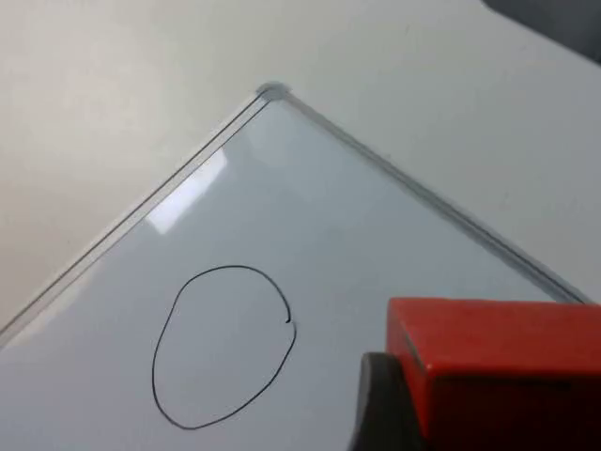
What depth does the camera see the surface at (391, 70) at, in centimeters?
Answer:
53.3 centimeters.
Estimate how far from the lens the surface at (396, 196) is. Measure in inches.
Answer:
18.5 inches.
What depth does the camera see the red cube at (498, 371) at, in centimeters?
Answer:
8.8 centimeters.
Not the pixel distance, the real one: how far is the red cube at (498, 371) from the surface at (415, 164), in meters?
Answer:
0.413 meters.
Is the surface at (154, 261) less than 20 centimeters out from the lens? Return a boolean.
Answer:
False
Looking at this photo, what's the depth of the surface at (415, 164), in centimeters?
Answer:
48.7 centimeters.
